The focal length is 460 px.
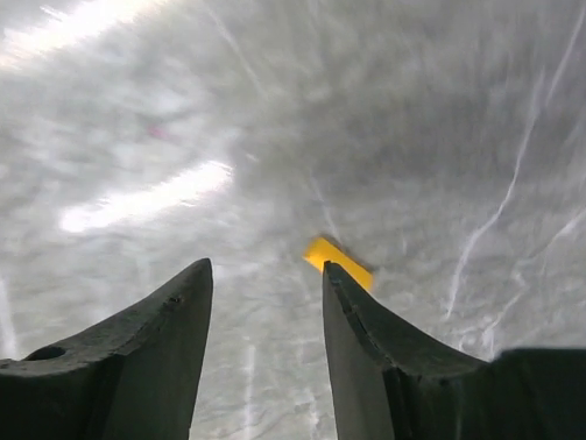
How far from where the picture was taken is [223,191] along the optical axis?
0.627 ft

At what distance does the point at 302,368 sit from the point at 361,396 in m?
0.158

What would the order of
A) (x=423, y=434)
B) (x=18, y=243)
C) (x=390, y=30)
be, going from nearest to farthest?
(x=423, y=434) < (x=390, y=30) < (x=18, y=243)

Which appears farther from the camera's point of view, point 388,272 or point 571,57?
point 388,272

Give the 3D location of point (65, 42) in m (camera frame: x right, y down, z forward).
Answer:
(-0.085, -0.067, 0.168)

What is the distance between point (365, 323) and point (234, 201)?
0.110 metres

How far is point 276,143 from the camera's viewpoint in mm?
181

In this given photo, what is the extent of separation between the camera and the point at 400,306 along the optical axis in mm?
212

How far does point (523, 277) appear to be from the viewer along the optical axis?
0.202 metres

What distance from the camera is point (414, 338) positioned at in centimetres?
8.7

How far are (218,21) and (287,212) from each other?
0.079 m

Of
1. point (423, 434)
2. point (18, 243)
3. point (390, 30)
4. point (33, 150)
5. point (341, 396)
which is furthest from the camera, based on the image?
point (18, 243)

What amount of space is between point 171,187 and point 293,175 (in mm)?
51

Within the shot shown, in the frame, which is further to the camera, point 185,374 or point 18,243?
point 18,243

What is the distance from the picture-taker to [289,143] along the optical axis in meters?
0.181

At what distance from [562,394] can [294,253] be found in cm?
17.0

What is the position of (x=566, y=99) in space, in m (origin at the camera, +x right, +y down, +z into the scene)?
(0.101, -0.044, 0.169)

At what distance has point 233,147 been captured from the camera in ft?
0.599

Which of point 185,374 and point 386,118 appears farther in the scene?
point 386,118

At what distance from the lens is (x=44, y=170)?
0.627 feet

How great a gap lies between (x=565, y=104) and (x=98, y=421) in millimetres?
181

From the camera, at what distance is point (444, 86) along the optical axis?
6.66 inches

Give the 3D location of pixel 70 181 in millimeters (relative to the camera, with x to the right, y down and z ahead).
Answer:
(-95, -17, 193)
